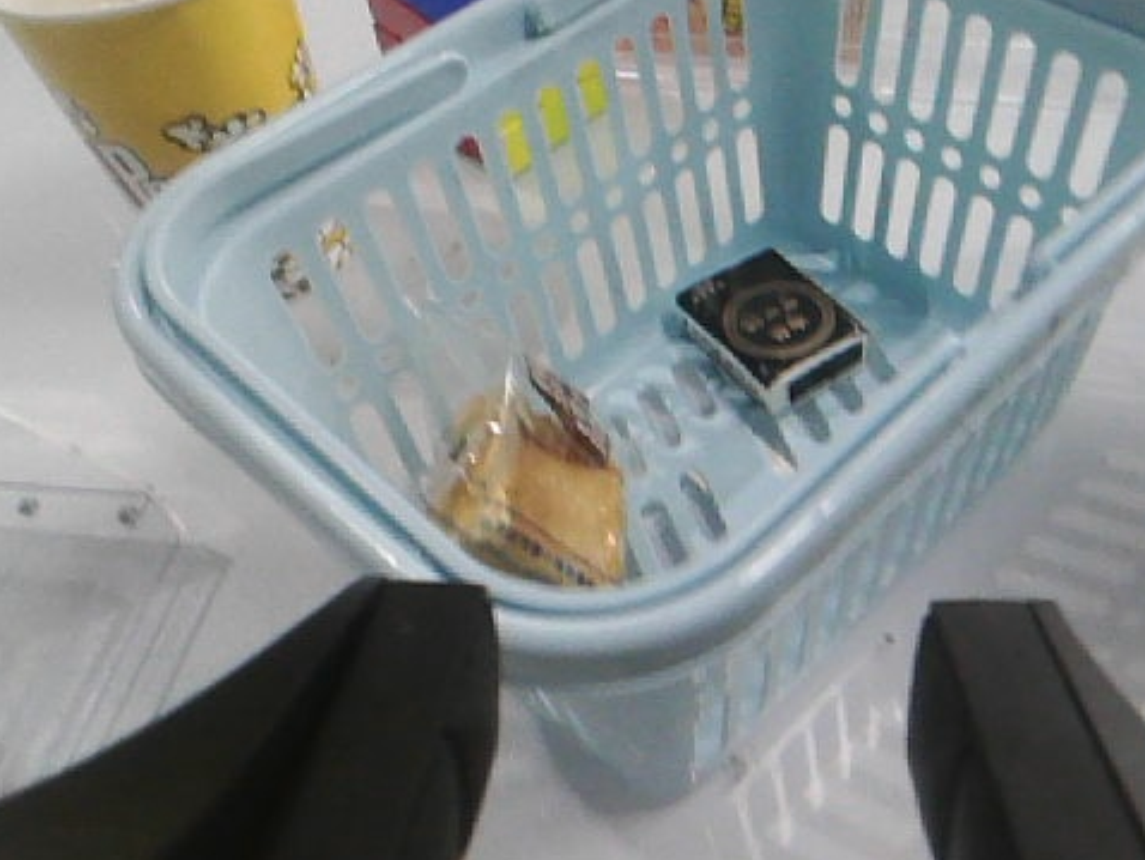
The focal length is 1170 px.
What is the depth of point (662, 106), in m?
0.491
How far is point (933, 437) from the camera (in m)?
0.286
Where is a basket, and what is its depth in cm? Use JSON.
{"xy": [909, 92], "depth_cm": 47.7}
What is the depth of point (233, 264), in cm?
35.8
